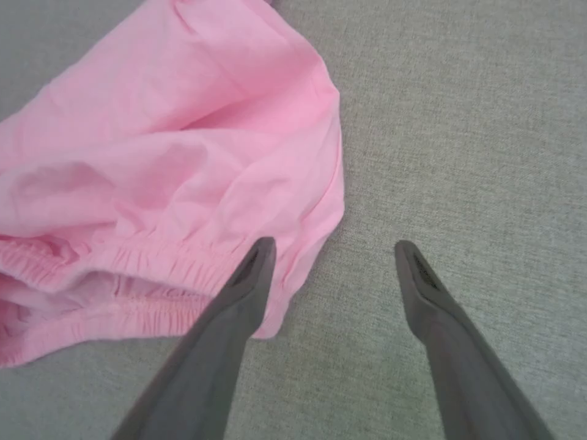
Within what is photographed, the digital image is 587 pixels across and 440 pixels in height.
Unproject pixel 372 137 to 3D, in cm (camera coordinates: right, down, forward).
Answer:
(4.2, -4.3, 15.4)

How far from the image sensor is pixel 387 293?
0.133m

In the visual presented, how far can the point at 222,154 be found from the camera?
0.125 m

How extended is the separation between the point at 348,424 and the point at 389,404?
2.0cm

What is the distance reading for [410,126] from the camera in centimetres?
15.0

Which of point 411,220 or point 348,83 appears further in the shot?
point 348,83

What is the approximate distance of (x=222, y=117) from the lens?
0.162m

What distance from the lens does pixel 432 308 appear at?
7.6 centimetres

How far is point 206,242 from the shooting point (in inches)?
5.04

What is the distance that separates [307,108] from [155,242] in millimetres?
97

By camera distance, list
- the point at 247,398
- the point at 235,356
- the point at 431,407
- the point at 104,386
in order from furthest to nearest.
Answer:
1. the point at 104,386
2. the point at 247,398
3. the point at 431,407
4. the point at 235,356

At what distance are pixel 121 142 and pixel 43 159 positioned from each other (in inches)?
1.44

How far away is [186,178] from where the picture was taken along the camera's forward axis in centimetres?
13.5

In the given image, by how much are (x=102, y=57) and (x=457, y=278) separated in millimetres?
225

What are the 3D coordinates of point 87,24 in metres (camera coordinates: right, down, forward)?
(-0.163, -0.155, 0.247)

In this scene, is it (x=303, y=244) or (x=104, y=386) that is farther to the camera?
(x=104, y=386)

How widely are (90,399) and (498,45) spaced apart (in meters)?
0.292

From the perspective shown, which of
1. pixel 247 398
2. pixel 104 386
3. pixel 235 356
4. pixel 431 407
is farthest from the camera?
pixel 104 386

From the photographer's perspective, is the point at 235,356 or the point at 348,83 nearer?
the point at 235,356

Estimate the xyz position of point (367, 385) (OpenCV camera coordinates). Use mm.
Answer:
(32, 72, 128)

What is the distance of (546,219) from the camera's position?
0.122m

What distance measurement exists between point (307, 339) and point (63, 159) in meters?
0.132

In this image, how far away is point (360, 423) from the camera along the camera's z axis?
12.6 centimetres
